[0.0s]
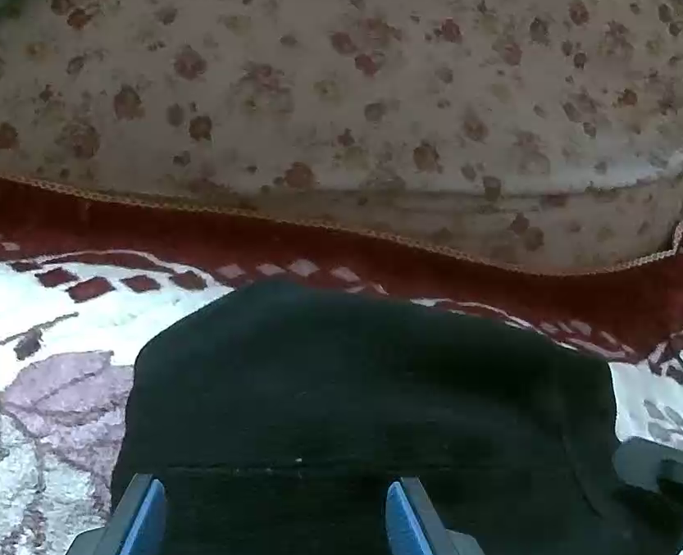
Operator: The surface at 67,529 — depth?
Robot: 15.0 centimetres
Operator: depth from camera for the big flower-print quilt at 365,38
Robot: 43.6 centimetres
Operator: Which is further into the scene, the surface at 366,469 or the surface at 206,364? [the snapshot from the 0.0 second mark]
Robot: the surface at 206,364
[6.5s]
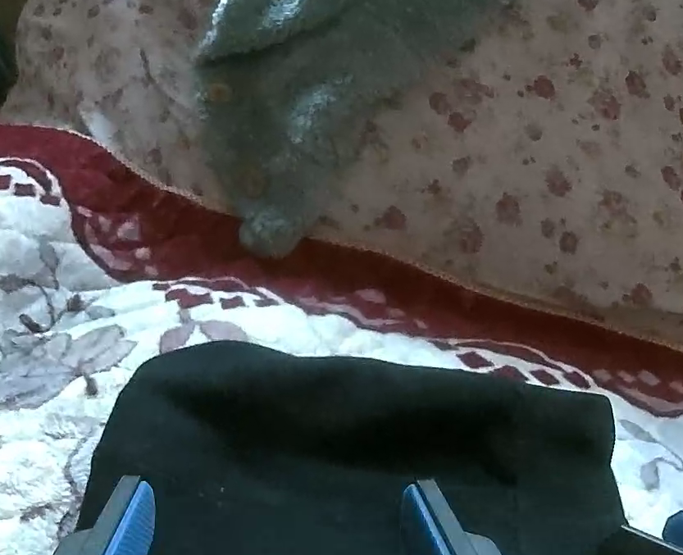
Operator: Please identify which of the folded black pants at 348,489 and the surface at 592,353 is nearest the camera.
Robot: the folded black pants at 348,489
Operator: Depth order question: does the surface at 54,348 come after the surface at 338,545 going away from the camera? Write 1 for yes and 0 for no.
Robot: 1
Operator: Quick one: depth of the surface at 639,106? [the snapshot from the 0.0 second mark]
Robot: 53.0 centimetres
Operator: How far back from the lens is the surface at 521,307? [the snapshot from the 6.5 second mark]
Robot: 47.5 centimetres
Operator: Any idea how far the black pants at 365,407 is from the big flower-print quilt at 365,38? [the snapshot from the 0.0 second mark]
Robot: 38.5 centimetres
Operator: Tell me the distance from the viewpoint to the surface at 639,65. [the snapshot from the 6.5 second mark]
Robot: 45.4 centimetres
